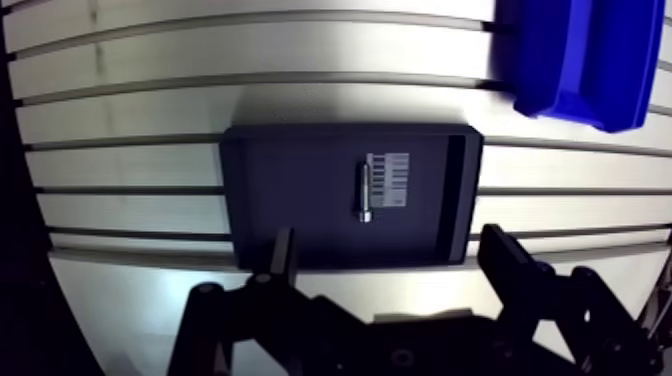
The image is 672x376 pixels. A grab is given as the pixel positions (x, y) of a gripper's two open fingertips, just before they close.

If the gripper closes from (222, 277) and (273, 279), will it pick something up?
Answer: No

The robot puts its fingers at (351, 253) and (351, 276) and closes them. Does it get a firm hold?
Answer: Yes

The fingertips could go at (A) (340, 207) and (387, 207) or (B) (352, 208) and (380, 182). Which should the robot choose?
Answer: A

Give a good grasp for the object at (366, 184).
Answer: [[346, 191], [384, 199]]

